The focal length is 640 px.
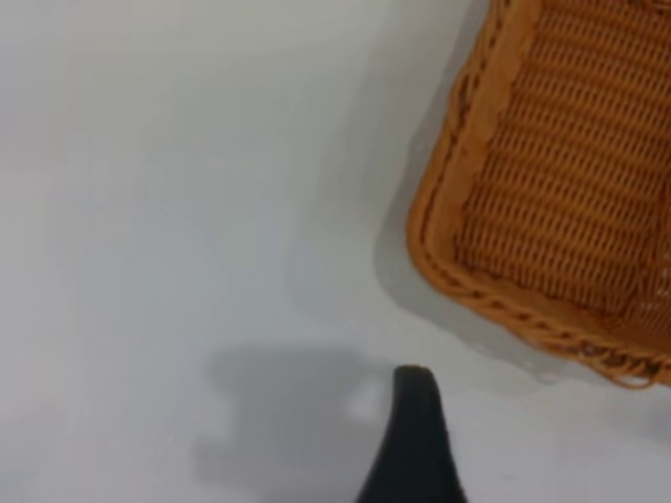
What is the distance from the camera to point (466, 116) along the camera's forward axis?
36.8 cm

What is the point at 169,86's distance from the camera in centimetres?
45.9

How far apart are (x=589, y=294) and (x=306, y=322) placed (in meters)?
0.189

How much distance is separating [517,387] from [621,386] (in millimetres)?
67

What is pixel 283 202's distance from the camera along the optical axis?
0.446 meters

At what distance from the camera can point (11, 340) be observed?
1.396 ft

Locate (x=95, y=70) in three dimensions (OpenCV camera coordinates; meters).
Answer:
(-0.175, -0.134, 0.459)

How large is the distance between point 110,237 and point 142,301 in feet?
0.162

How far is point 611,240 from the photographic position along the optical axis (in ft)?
1.427

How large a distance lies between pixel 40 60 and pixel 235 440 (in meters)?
0.300

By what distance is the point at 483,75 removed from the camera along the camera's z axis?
1.227ft

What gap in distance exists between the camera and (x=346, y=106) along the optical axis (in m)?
0.460

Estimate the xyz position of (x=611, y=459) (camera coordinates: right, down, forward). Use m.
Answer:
(0.176, 0.131, 0.424)

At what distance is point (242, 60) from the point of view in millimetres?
464

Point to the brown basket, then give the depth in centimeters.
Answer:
[555, 189], 43.8 centimeters
